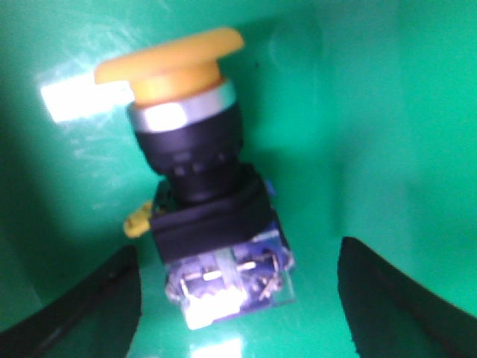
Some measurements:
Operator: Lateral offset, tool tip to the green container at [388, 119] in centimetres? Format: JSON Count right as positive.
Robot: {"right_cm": 5.1}
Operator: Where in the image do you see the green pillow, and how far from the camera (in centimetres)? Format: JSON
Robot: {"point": null, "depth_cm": null}
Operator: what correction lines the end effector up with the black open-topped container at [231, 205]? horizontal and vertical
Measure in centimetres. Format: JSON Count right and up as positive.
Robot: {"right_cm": null, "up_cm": null}
